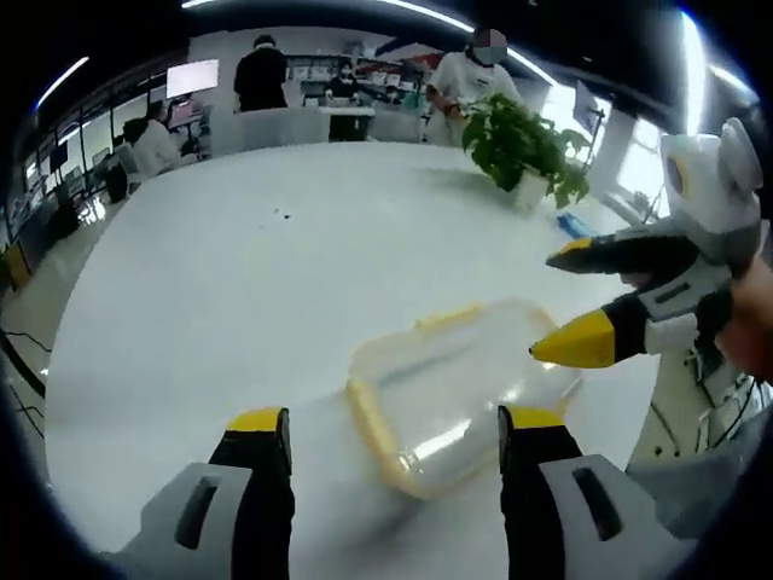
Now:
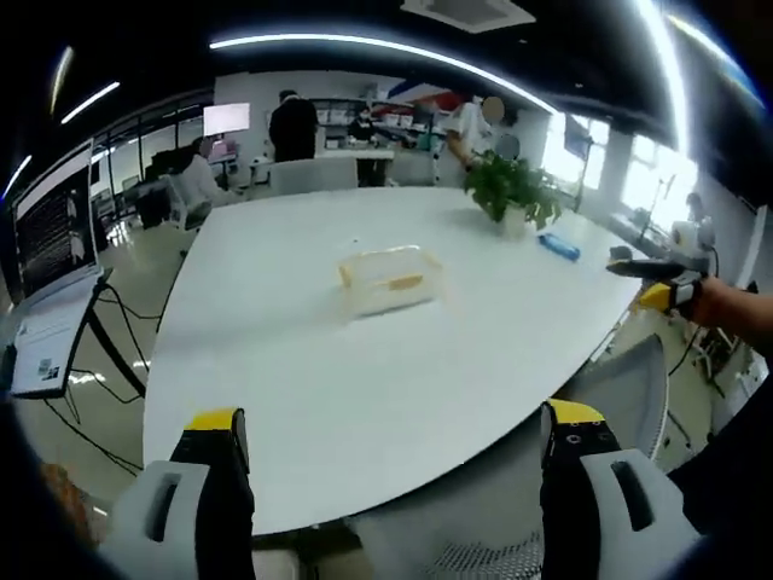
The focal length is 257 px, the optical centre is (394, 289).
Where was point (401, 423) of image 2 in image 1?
out of view
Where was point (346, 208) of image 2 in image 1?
[293, 166]
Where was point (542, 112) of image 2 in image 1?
[540, 83]
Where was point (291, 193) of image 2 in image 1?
[235, 152]
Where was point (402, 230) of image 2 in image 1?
[367, 196]
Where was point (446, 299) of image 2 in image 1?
[432, 346]
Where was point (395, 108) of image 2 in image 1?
[382, 66]
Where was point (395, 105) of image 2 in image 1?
[382, 63]
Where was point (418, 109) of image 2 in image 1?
[406, 66]
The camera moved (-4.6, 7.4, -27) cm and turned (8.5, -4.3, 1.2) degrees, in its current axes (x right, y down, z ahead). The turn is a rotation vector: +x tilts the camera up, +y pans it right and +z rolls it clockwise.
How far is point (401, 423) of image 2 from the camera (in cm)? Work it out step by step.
Match in image 1: out of view, so can't triangulate
Estimated depth: about 28.8 cm
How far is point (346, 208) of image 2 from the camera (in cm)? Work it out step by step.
Match in image 1: (293, 166)
Lens distortion: too large to triangulate
Estimated depth: about 92.5 cm
